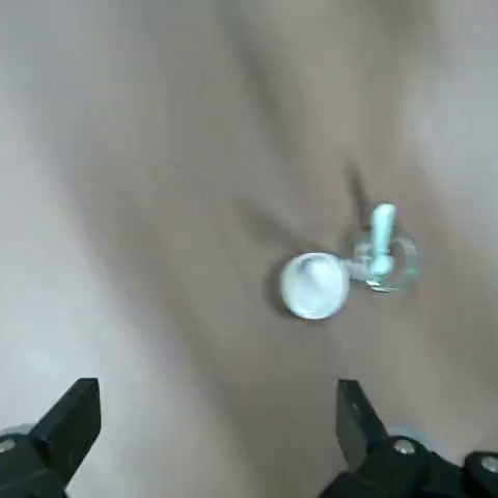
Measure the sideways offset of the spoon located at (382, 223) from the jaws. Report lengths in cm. Around 15.4 centimetres right.
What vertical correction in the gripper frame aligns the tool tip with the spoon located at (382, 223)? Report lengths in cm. You'd move 4.8 centimetres up.
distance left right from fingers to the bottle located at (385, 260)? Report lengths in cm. Estimate: 18.2 centimetres right.
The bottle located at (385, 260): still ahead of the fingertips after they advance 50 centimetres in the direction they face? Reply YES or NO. NO.
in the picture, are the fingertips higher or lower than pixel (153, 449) The fingertips are higher in the picture.
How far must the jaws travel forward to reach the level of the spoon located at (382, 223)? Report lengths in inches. I'd say 11.4 inches.
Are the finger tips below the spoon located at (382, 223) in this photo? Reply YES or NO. YES.
